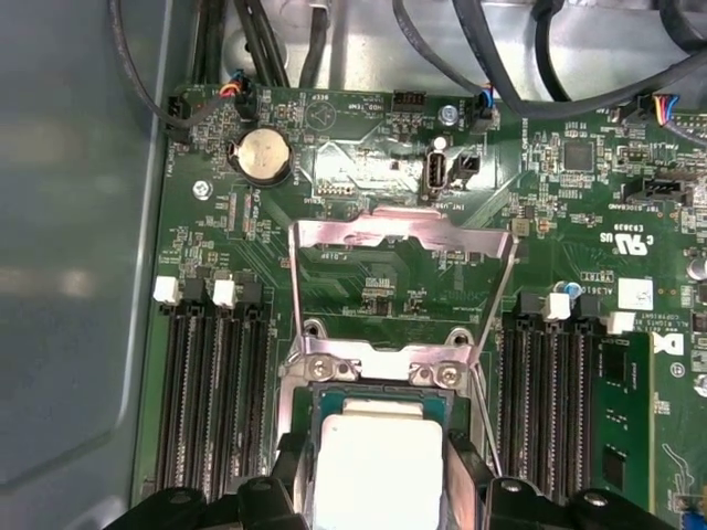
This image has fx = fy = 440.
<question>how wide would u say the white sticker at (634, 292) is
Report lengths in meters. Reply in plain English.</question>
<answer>I'd put it at 0.013 meters.</answer>
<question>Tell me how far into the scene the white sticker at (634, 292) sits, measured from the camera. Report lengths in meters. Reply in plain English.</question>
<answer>I'd estimate 0.166 meters.</answer>
